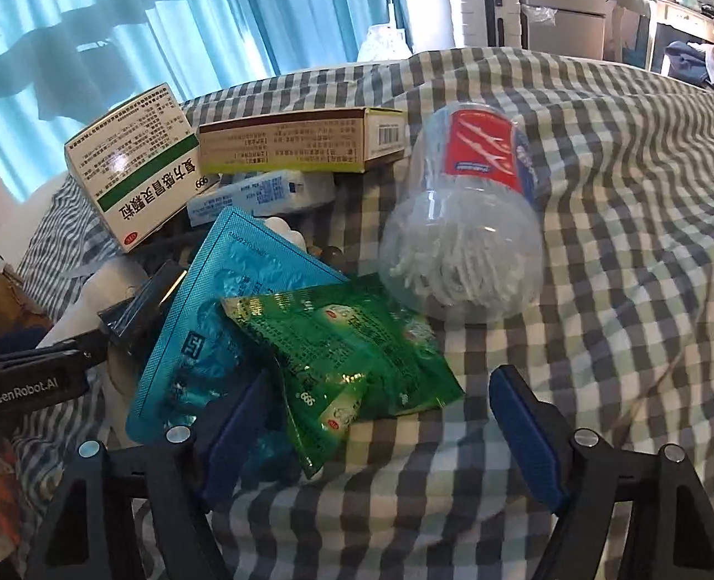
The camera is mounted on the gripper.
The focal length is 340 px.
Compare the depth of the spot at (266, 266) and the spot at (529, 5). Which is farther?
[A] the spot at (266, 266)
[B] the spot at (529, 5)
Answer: [B] the spot at (529, 5)
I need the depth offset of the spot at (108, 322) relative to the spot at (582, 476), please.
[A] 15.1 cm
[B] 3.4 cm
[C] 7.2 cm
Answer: [C] 7.2 cm
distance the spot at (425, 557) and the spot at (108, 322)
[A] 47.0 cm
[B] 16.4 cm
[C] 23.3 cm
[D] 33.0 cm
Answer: [B] 16.4 cm
